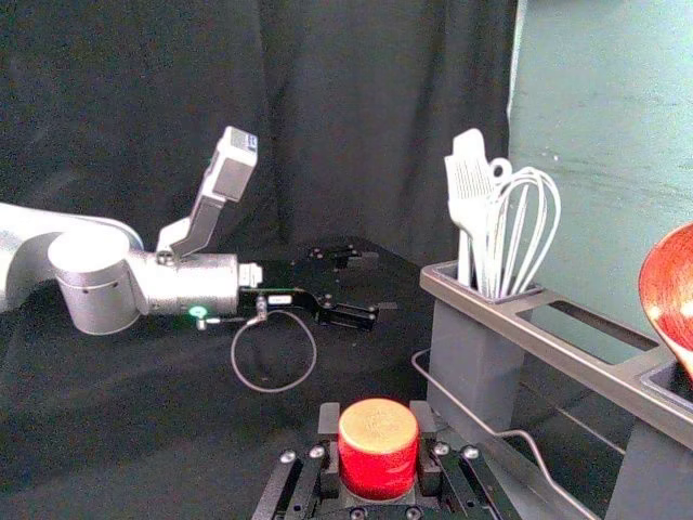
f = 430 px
[request] How far does the camera sit from the spot at pixel x=419, y=327?
[reply] 22.2 in
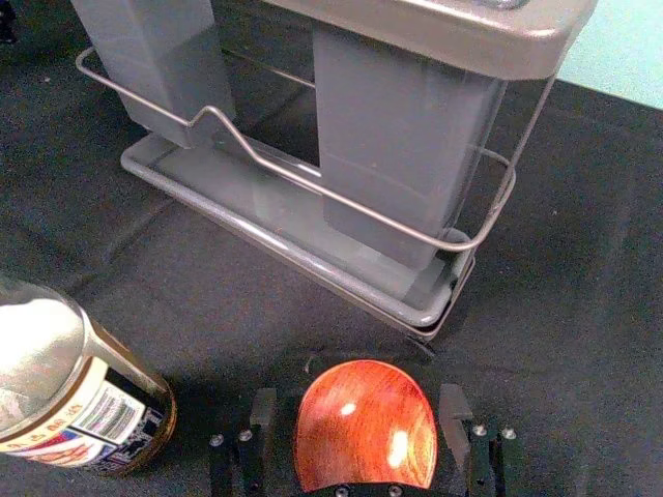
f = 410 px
[request] How far does the camera sit from the spot at pixel x=88, y=461?
[reply] 5.8 in
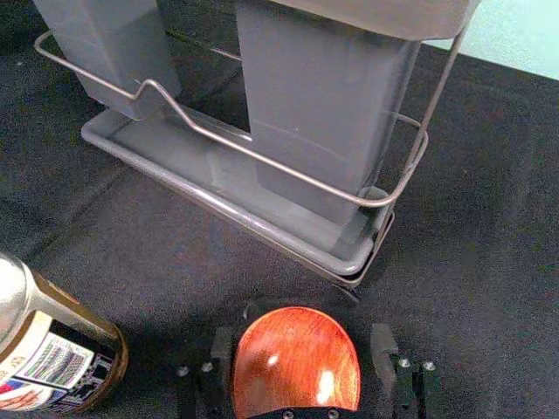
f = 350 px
[request] How far does the camera sit from the spot at pixel x=278, y=117?
[reply] 5.8 in
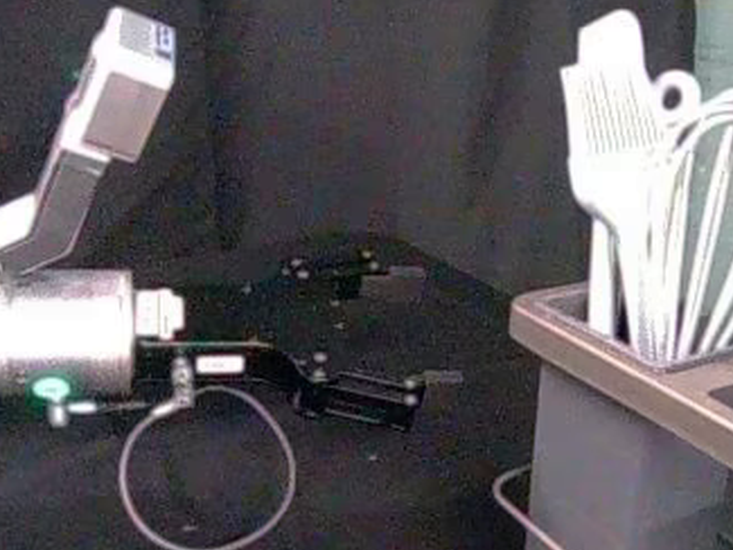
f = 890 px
[request] How far does the camera sit from the spot at pixel x=407, y=258?
[reply] 34.7 in
